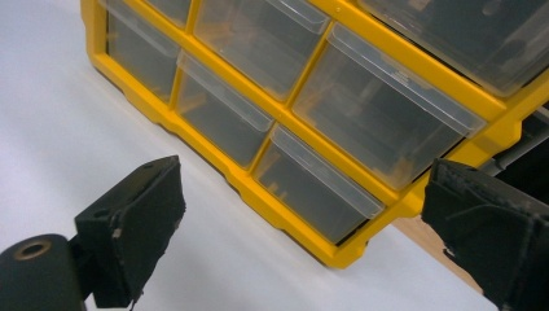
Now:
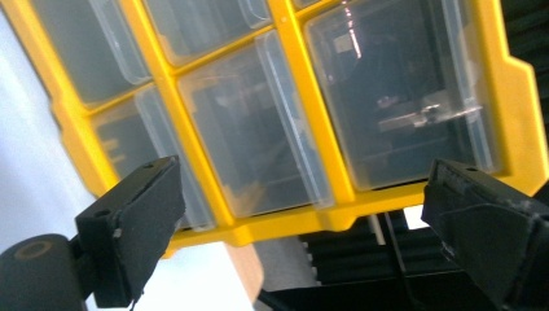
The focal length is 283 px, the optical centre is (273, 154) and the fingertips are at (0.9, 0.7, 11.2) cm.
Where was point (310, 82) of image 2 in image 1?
[390, 37]
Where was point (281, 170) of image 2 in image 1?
[418, 134]
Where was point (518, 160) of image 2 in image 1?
out of view
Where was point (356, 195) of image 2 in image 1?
[506, 101]
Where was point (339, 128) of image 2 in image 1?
[445, 56]
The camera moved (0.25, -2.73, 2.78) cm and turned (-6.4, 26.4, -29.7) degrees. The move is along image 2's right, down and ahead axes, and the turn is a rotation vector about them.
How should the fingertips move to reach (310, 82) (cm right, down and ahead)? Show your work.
Match in image 1: (390, 37)
Lens distortion: small
Without the rotation = (390, 37) rotated by (6.4, -26.4, 29.7) degrees = (307, 53)
Disparity in y = 53 - 82 = -29 px
Pixels from centre = 53 - 154 = -101 px
Depth = (focal length * move down - pixels from centre * move ahead) / disparity = (283 * (-2.73) - (-101) * 2.78) / (-29) = (-772.59 - (-280.78)) / (-29) = -491.81 / (-29) = 17.0 cm
Right of the camera = (x - centre x) * depth / focal length = (310 - 273) * 17.0 / 283 = 2.2 cm
Down from the camera = (y - centre y) * depth / focal length = (82 - 154) * 17.0 / 283 = -4.3 cm
Offset = (right, down, depth) - fingertips = (2.2, -4.3, 17.0) - (0.9, 0.7, 11.2) = (1.3, -5.0, 5.8) cm
Is that point where the fingertips would close? no
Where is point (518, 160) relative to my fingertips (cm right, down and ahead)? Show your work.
Match in image 1: out of view, so can't triangulate
Estimated depth ~ 14.5 cm
Right of the camera = (x - centre x) * depth / focal length = (518 - 273) * 14.5 / 283 = 12.6 cm
Down from the camera = (y - centre y) * depth / focal length = (160 - 154) * 14.5 / 283 = 0.3 cm
Offset = (right, down, depth) - fingertips = (12.6, 0.3, 14.5) - (0.9, 0.7, 11.2) = (11.7, -0.4, 3.3) cm
Is that point where the fingertips would close? no
